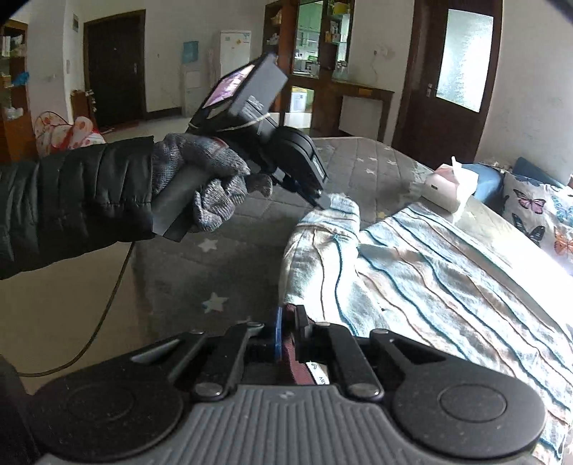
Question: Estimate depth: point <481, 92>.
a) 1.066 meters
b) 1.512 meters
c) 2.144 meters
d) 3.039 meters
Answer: b)

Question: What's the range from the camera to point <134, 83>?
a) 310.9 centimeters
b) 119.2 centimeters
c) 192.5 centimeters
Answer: a)

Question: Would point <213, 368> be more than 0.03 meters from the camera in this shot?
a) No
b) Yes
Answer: b)

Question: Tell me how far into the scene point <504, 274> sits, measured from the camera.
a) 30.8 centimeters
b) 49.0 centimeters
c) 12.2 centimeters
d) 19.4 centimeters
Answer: a)

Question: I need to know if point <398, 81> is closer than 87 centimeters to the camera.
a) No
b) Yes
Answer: a)

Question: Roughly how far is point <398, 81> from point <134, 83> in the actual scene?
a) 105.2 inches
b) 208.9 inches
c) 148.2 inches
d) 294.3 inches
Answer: c)

